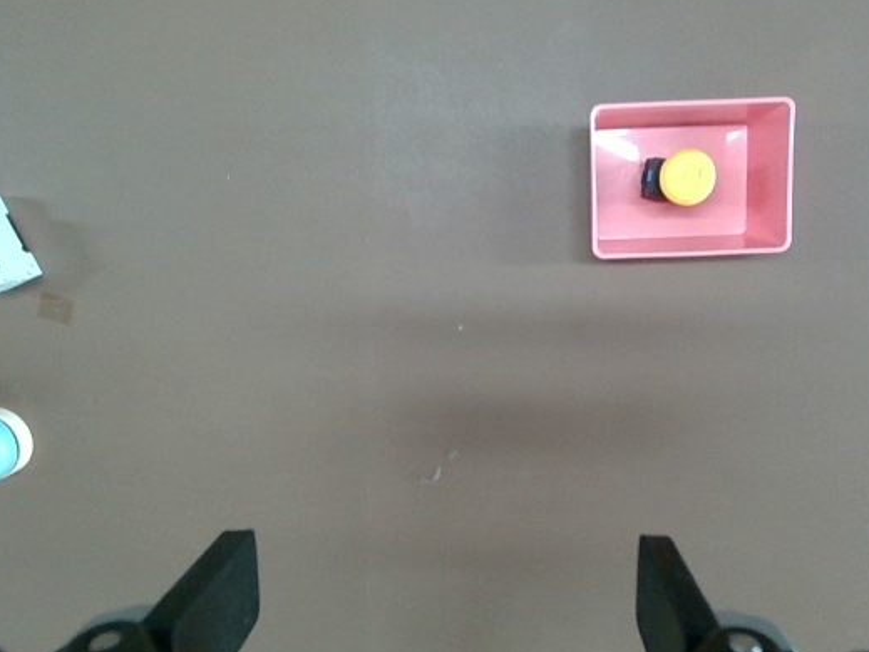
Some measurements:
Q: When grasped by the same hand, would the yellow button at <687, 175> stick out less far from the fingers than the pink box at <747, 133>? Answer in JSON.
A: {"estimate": "yes"}
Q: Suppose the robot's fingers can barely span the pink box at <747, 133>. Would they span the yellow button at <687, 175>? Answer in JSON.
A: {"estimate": "yes"}
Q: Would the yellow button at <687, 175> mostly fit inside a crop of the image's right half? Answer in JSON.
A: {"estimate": "yes"}
